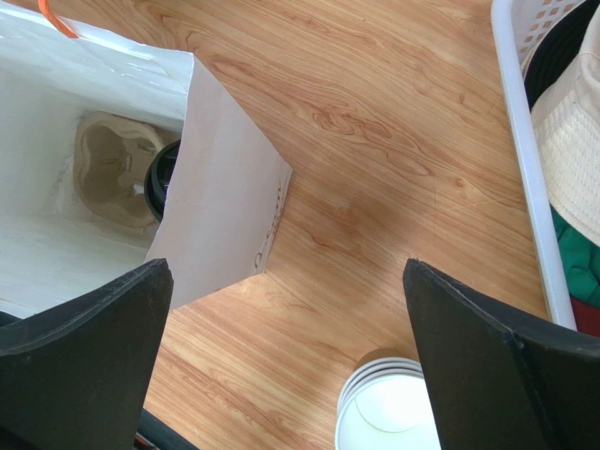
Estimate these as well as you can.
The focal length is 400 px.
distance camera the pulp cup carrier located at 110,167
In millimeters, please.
Approximately 421 millimeters.
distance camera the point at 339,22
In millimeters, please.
Approximately 420 millimeters.
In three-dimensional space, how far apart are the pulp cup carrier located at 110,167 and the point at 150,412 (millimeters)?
Approximately 264 millimeters.
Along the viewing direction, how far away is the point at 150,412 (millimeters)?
Approximately 423 millimeters.
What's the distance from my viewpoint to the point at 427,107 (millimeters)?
Approximately 405 millimeters.
